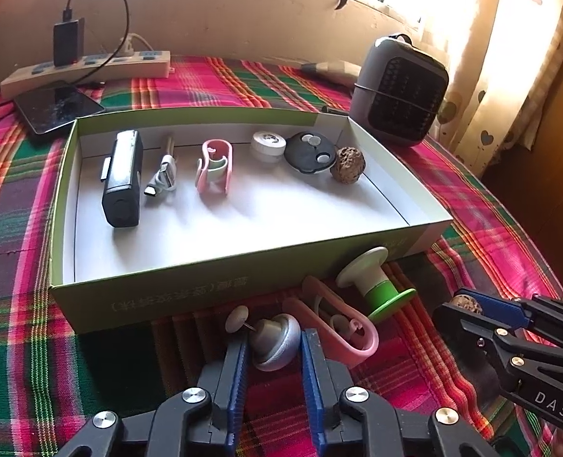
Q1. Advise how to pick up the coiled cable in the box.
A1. Grip the bundled coil gently, without tugging the connector.

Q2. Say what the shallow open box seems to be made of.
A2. Cardboard

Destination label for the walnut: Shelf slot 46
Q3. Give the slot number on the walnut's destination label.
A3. Slot 46

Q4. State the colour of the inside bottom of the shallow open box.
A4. The inside bottom of the box is white.

Q5. Does the spot at (x=411, y=69) sit beyond the 50 cm mark from the camera? True or false?
A5. false

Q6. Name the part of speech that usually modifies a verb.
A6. An adverb

